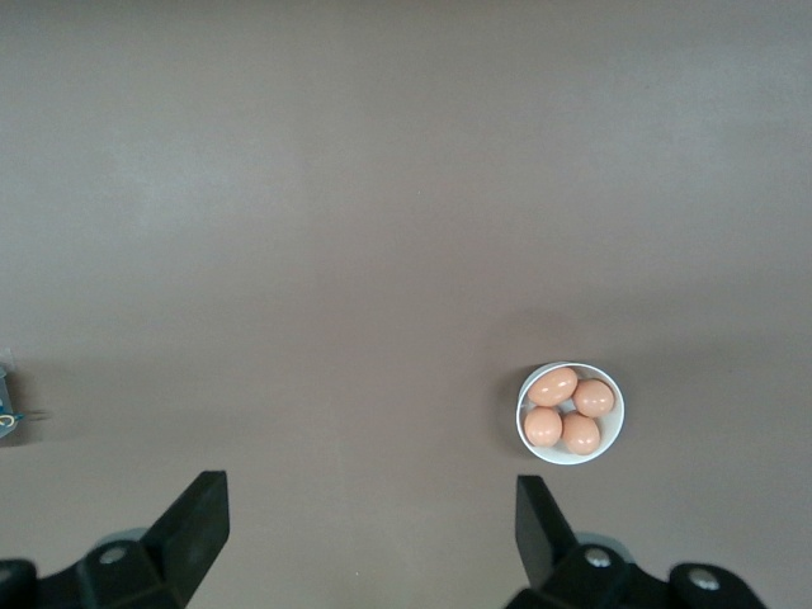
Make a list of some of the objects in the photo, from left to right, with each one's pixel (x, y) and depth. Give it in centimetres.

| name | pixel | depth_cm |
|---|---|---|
| brown egg | [543, 428] | 53.7 |
| brown egg | [555, 387] | 54.0 |
| brown egg | [581, 434] | 51.2 |
| brown egg | [591, 397] | 53.7 |
| white bowl | [610, 425] | 54.9 |

